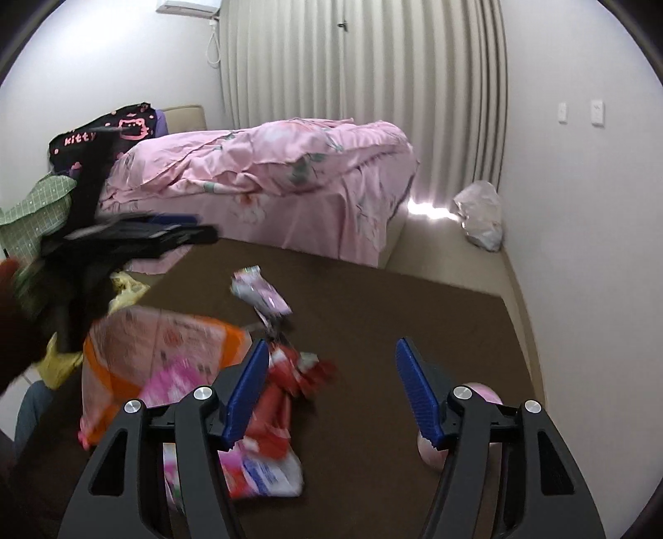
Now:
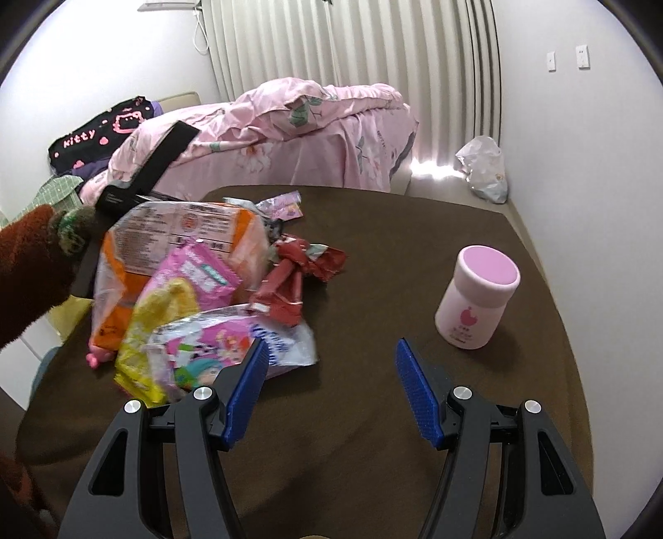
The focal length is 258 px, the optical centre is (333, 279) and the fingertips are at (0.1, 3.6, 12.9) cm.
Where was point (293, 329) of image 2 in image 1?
[282, 459]
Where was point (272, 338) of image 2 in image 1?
[263, 470]
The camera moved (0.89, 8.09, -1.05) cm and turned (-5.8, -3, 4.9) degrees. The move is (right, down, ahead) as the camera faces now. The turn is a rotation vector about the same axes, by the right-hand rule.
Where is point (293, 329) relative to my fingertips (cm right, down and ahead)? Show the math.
Match in image 1: (282, 459)
Lens distortion: too large to triangulate
Depth by eye ~ 17.0 cm
Right of the camera = (x - centre x) * depth / focal length = (293 - 333) * 17.0 / 258 = -2.6 cm
Down from the camera = (y - centre y) * depth / focal length = (329 - 279) * 17.0 / 258 = 3.3 cm
Offset = (right, down, depth) - fingertips = (-2.6, 3.3, 17.0) - (0.1, 3.6, 12.9) = (-2.7, -0.3, 4.1) cm
Is that point where the fingertips would close? no
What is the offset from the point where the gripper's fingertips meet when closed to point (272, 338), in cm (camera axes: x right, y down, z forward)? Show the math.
Match in image 1: (263, 470)
Lens distortion: too large to triangulate
Depth by eye ~ 16.0 cm
Right of the camera ~ -3.9 cm
Down from the camera ~ 3.8 cm
Offset = (right, down, depth) - fingertips = (-3.9, 3.8, 16.0) - (0.1, 3.6, 12.9) = (-4.0, 0.2, 3.1) cm
Is that point where the fingertips would close? no
